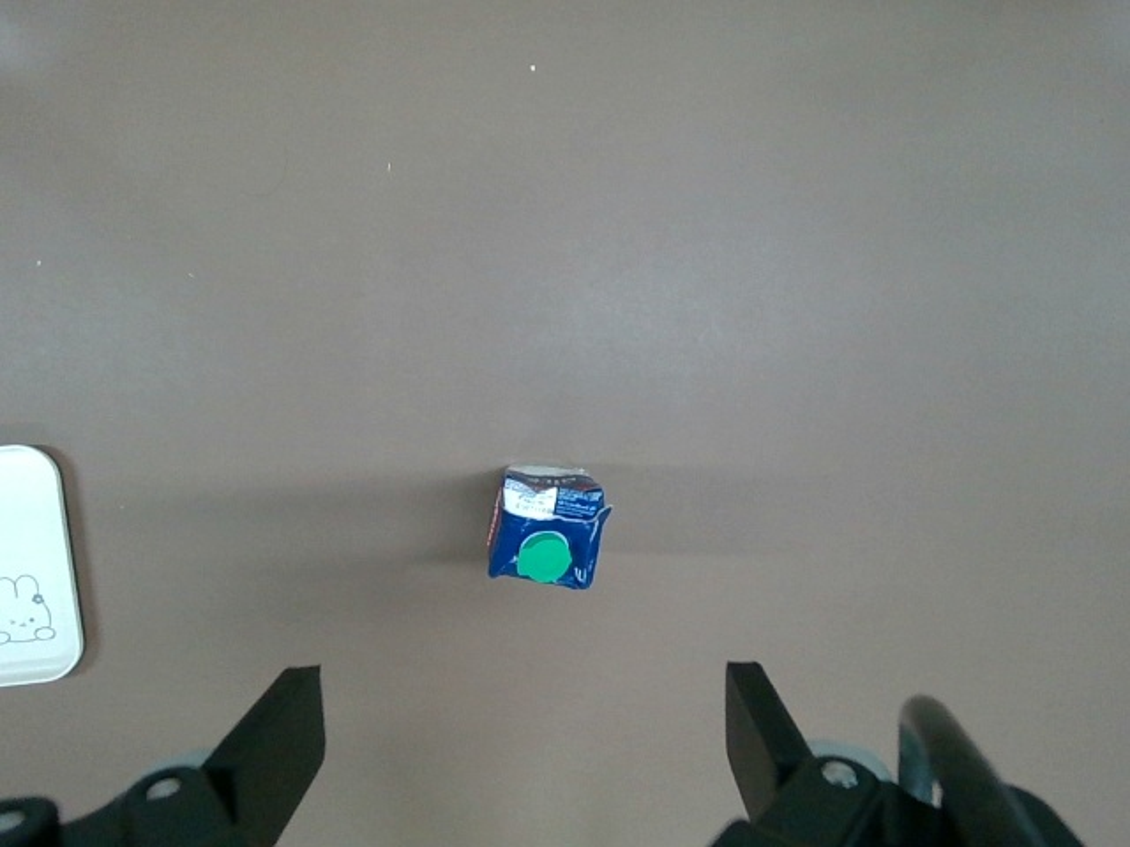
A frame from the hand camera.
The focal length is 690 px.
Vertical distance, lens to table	24.9 inches
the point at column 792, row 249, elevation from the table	0.0 inches
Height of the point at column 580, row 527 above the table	7.8 inches
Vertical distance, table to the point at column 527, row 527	8.1 inches
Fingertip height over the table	18.6 inches
